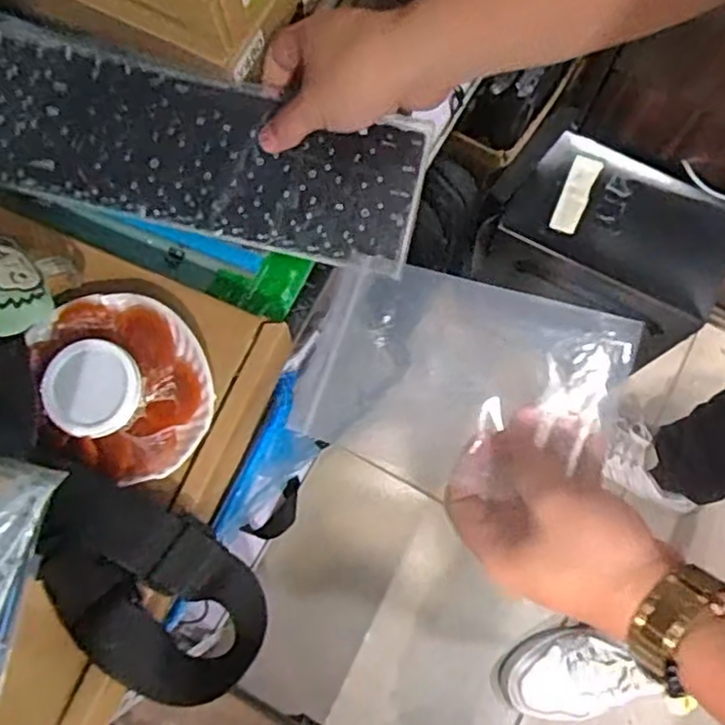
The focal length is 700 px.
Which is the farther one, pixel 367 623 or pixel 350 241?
pixel 367 623

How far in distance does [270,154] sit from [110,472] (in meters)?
0.242

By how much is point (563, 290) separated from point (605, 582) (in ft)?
1.878

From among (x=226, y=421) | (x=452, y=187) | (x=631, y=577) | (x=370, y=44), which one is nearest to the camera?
(x=631, y=577)

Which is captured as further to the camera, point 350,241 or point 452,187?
point 452,187

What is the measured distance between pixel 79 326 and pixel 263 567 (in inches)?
28.74

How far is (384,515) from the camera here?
109.4 centimetres

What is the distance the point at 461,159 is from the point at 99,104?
451 millimetres

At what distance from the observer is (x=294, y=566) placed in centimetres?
108.7

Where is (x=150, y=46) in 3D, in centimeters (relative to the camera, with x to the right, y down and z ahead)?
(-15.3, -22.8, 50.2)

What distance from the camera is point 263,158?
491mm

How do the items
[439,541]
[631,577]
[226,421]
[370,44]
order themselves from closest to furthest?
[631,577] < [370,44] < [226,421] < [439,541]

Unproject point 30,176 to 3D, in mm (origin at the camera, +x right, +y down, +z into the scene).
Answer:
(-232, -130, 487)

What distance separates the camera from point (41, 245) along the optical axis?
47.1 centimetres

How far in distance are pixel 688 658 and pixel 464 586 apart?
74.2cm

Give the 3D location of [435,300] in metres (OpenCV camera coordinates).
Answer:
(0.095, -0.080, 0.902)

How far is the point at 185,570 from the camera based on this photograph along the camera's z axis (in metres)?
0.410

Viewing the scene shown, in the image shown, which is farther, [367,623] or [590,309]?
[367,623]

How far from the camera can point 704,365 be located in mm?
1129

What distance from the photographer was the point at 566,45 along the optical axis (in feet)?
1.187

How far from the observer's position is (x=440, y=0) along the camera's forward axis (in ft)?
1.179

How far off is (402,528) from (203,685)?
2.283 feet

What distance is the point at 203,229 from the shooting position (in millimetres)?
487
